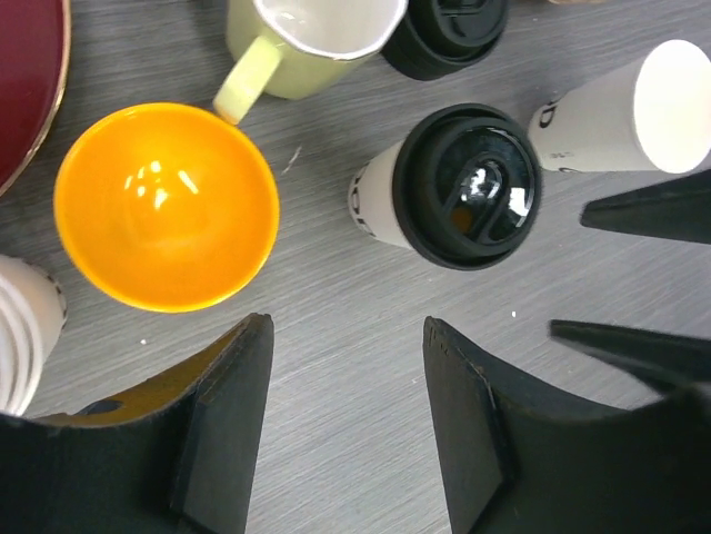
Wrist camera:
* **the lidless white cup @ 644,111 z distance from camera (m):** 0.286
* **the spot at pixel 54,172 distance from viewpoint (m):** 0.260
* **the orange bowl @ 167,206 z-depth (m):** 0.261
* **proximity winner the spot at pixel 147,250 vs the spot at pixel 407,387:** spot at pixel 147,250
